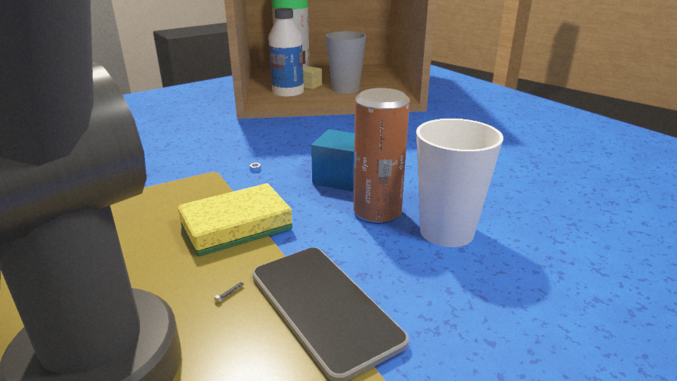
Input: Tell me the distance from the viewpoint to the cube @ x=312, y=77. I need it in mm.
Output: 882mm
Input: What distance separates the can @ x=380, y=153 from the camera (mm)?
Output: 481mm
Input: From where this photo was taken, how far away is the cup @ x=454, y=178 (mm)?
Output: 441mm
Input: Determine whether the bottle @ x=285, y=55 is positioned farther from the camera than pixel x=524, y=291.
Output: yes
